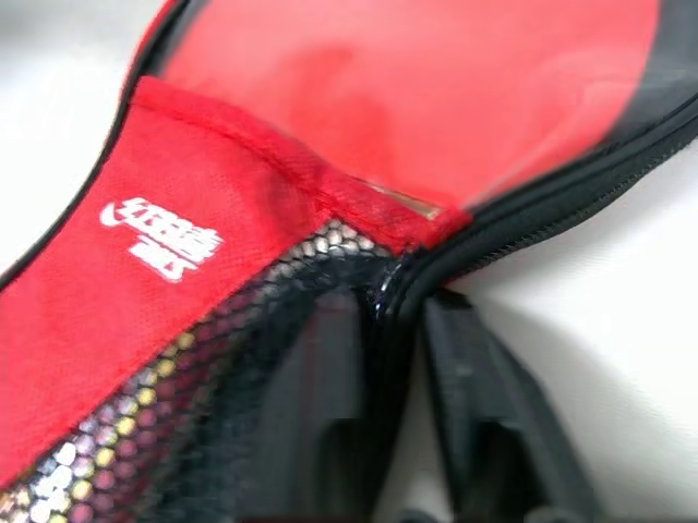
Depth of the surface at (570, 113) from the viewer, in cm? Roughly 9.4 cm.
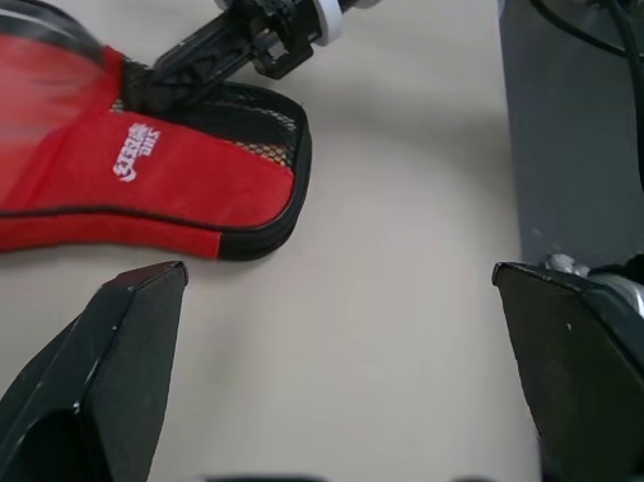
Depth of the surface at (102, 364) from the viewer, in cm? Roughly 6.2 cm.
